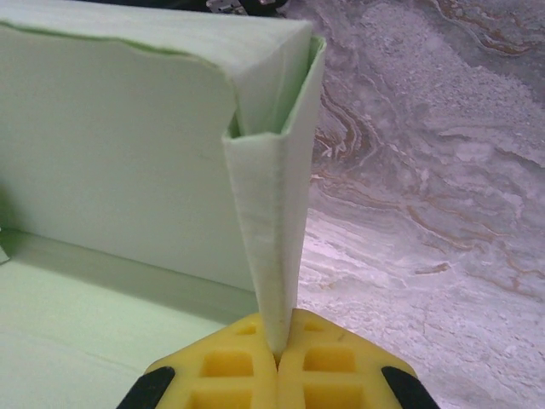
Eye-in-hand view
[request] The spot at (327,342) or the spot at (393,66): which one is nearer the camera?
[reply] spot at (327,342)
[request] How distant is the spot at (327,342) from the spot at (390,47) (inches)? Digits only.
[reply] 10.6
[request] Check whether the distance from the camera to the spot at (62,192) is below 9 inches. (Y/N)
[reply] Y.
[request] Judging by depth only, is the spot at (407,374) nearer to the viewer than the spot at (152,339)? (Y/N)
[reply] Y.
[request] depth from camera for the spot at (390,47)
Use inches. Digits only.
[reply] 10.8
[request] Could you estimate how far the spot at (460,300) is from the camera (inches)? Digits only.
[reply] 9.4
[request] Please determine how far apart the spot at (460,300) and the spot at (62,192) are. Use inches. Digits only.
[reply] 10.1
